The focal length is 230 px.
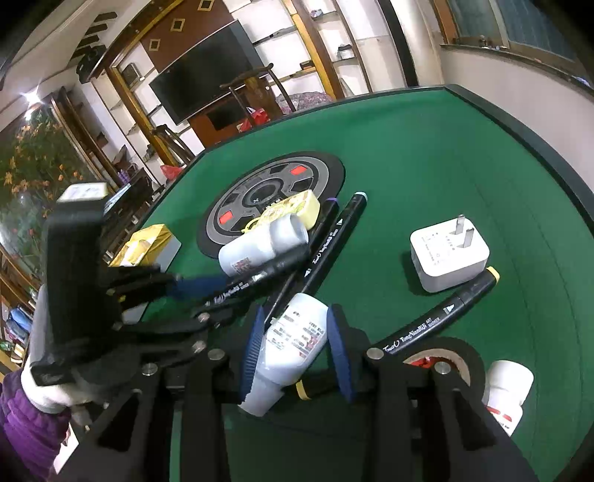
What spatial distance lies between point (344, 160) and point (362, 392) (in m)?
0.293

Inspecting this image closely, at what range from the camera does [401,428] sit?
4.2cm

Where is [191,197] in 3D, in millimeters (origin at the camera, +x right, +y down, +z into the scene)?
(-231, -116, 460)

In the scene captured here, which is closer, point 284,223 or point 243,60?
point 284,223

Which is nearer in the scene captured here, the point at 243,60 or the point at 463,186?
the point at 463,186

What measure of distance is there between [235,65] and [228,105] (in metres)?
0.506

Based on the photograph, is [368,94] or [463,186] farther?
[368,94]

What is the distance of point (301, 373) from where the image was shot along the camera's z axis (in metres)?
0.116

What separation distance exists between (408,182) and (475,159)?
10.3 cm

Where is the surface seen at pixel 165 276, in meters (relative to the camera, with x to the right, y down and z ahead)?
(-0.109, 0.022, 0.167)

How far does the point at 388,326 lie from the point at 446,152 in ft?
0.771

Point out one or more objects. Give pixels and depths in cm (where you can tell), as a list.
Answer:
- white plug adapter (449, 252): 12.0 cm
- black tape roll (457, 355): 7.8 cm
- larger white bottle (259, 248): 18.1 cm
- grey weight plate (267, 192): 31.6 cm
- yellow case (298, 208)
- yellow-capped marker (437, 318): 10.8 cm

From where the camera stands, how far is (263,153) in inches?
17.71

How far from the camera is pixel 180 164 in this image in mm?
2620

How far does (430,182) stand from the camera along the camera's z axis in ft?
0.663

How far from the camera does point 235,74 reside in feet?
5.407

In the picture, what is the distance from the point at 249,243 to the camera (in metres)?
0.186

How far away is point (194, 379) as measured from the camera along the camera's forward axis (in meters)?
0.060
